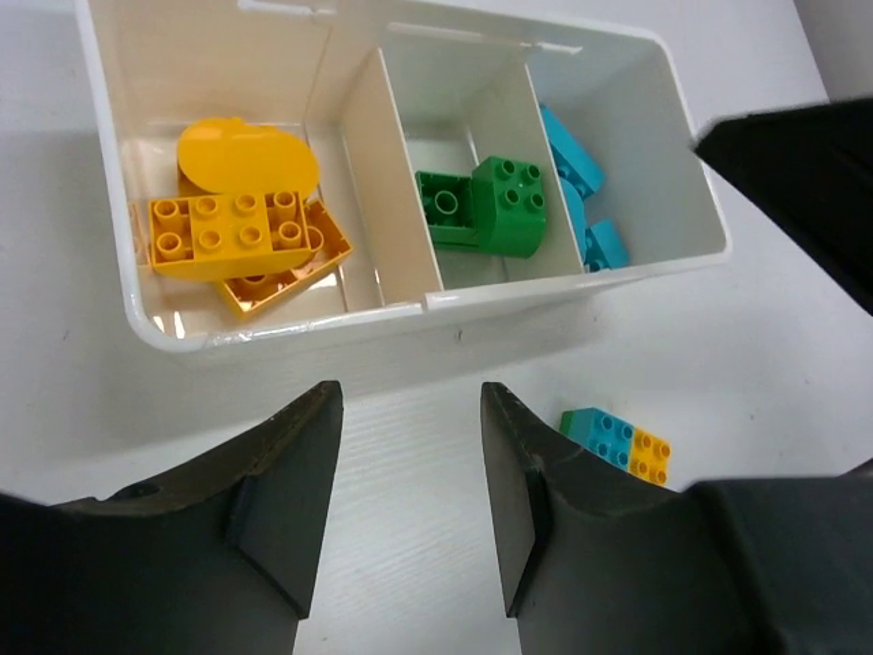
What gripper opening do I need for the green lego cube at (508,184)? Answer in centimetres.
3.8 cm
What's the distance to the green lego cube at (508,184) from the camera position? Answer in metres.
0.274 m
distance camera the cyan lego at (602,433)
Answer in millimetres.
308 mm
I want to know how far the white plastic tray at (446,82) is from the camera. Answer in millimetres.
290 mm
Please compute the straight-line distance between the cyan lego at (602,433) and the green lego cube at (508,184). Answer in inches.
5.9 in
